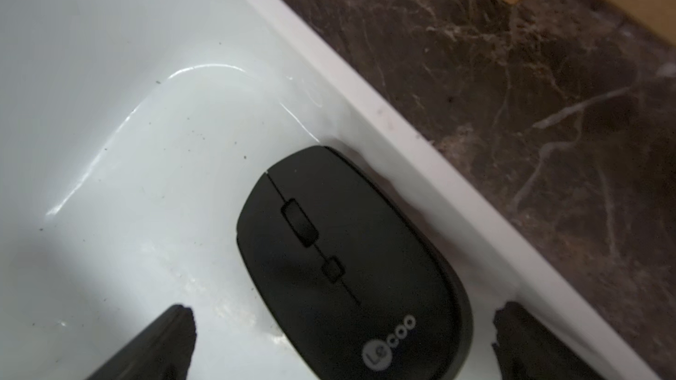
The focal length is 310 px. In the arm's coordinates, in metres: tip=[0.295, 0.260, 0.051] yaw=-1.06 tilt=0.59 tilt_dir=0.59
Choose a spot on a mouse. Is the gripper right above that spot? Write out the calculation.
Mouse: at (351, 281)
Going straight down, the gripper lands at: (342, 312)
Gap right in the image ≈ 0.003 m
Gap up in the image ≈ 0.010 m
Image right, in the arm's axes = (cos(yaw), sin(yaw)) = (cos(-1.06), sin(-1.06)) = (0.489, -0.872)
Image up, in the arm's axes = (-sin(yaw), cos(yaw)) = (0.872, 0.489)
Move = gap right × image right + gap up × image up = 0.003 × (0.489, -0.872) + 0.010 × (0.872, 0.489) = (0.010, 0.002) m
Target = tip + move = (0.295, 0.260) + (0.010, 0.002) = (0.305, 0.262) m
Distance to move = √(0.010² + 0.002²) = 0.010 m
Lined up (within 0.02 m)? 0.010 < 0.02, so yes
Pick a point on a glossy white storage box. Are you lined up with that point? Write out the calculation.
Glossy white storage box: at (44, 35)
Going straight down, the gripper lands at: (342, 312)
Gap right in the image ≈ -0.091 m
Gap up in the image ≈ 0.082 m
Image right, in the arm's axes = (cos(yaw), sin(yaw)) = (cos(-1.06), sin(-1.06)) = (0.489, -0.872)
Image up, in the arm's axes = (-sin(yaw), cos(yaw)) = (0.872, 0.489)
Move = gap right × image right + gap up × image up = -0.091 × (0.489, -0.872) + 0.082 × (0.872, 0.489) = (0.027, 0.119) m
Target = tip + move = (0.295, 0.260) + (0.027, 0.119) = (0.322, 0.379) m
Distance to move = √(0.027² + 0.119²) = 0.122 m
Lined up (within 0.02 m)? 0.122 ≥ 0.02, so no
